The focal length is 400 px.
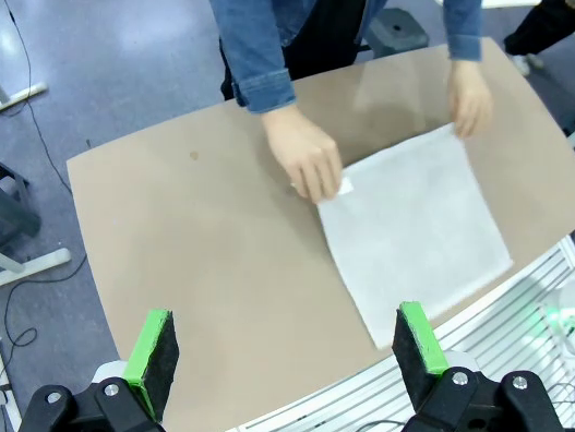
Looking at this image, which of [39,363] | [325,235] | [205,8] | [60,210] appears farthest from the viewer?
[205,8]

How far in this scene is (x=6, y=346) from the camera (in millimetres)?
1335

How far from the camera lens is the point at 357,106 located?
0.849 metres

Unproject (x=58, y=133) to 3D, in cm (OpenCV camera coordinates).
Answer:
(-115.2, -41.1, 173.4)

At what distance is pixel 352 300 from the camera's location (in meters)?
0.694

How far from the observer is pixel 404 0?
232.2cm

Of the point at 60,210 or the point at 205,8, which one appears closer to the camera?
the point at 60,210

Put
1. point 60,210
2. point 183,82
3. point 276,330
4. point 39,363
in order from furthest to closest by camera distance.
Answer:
point 183,82 → point 60,210 → point 39,363 → point 276,330

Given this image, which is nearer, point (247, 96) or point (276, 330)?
point (247, 96)

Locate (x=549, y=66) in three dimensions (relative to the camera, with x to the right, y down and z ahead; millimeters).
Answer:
(1914, -1084, 2298)

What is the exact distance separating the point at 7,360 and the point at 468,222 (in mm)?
1775

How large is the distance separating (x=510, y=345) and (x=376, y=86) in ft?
2.306

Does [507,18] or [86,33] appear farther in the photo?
[507,18]

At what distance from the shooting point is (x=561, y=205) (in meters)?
0.820

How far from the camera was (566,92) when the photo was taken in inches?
87.81

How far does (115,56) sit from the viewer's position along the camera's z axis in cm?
193.5

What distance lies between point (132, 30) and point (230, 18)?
1864 mm

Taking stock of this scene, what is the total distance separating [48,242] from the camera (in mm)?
1536

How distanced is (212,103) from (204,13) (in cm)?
69.1

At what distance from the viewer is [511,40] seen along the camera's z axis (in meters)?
2.076

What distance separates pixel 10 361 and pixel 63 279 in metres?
0.454

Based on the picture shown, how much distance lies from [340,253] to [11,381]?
1522 mm

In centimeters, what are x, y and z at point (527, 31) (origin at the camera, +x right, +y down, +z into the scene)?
(143.6, -109.6, 187.5)
